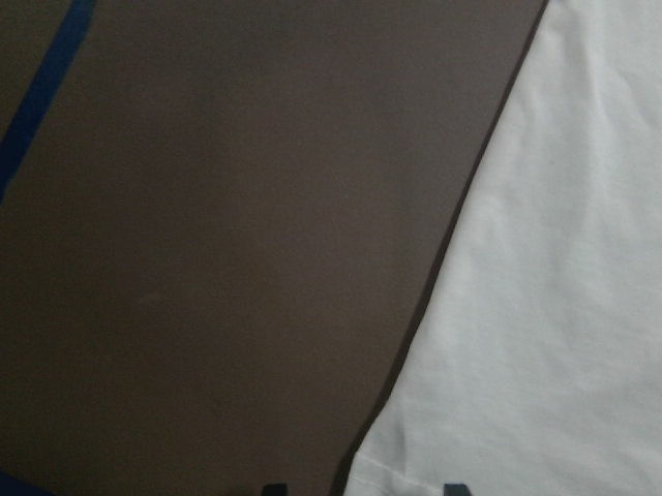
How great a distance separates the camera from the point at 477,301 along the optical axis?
0.17 meters

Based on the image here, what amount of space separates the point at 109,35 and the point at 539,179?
166 millimetres

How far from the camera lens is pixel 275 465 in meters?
0.16

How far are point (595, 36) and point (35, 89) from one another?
0.21 metres

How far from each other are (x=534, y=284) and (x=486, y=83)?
7.6cm

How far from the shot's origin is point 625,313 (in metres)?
0.17

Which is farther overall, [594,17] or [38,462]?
[594,17]

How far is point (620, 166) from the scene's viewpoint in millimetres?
178

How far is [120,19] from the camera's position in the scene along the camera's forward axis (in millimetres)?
176

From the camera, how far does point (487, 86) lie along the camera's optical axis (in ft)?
0.59

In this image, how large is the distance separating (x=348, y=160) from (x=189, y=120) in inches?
2.32

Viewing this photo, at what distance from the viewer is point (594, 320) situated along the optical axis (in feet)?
0.56

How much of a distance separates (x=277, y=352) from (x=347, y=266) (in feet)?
0.13

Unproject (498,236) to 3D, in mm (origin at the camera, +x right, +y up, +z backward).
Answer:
(60, 5, -174)

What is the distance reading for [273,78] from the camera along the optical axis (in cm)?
17.6

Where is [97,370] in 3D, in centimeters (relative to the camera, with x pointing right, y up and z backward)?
(-8.0, -4.1, -16.4)

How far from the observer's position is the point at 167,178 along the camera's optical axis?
6.75 inches

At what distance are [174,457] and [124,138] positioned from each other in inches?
4.43

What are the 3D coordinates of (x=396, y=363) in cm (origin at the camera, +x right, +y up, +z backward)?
(2.3, -3.9, -16.8)

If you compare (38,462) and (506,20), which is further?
(506,20)
